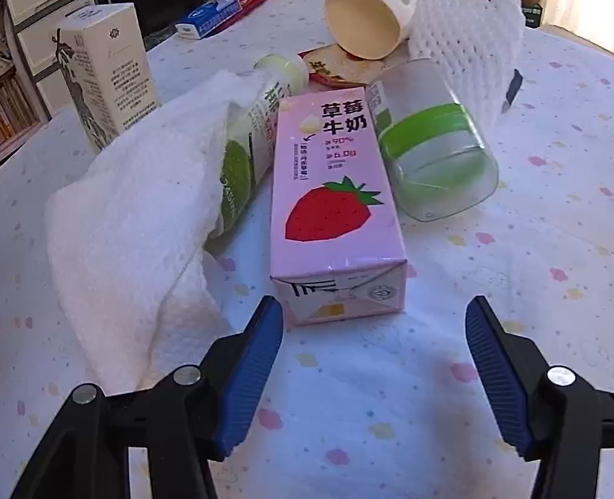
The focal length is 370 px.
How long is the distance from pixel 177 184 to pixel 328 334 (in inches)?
3.33

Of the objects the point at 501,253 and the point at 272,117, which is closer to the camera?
the point at 501,253

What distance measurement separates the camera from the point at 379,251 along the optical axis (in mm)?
124

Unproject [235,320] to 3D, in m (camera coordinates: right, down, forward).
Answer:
(-0.032, 0.032, 0.161)

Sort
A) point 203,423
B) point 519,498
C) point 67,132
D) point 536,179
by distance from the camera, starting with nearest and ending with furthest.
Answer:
point 203,423 < point 519,498 < point 536,179 < point 67,132

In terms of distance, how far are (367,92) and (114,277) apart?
0.496 feet

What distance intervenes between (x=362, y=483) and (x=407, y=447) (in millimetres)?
21

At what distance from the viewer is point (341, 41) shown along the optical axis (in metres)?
0.288

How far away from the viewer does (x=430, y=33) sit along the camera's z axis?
233mm

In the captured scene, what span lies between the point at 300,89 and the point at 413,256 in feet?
0.478

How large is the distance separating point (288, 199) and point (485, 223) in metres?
0.100

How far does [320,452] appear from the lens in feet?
0.401

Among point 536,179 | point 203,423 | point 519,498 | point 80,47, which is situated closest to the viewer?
point 203,423

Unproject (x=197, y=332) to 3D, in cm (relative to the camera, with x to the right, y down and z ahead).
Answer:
(-3.6, 2.7, 11.6)

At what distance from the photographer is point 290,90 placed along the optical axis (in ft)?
0.724

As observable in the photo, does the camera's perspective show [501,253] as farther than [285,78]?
No

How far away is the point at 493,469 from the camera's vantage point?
0.105 metres

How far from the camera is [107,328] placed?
11.9 centimetres

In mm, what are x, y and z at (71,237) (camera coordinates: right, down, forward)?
(-101, -2, 133)

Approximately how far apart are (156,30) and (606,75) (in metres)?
1.615

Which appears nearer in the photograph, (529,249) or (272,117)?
(529,249)

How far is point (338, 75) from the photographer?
27.2 cm

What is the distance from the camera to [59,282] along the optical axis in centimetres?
13.0
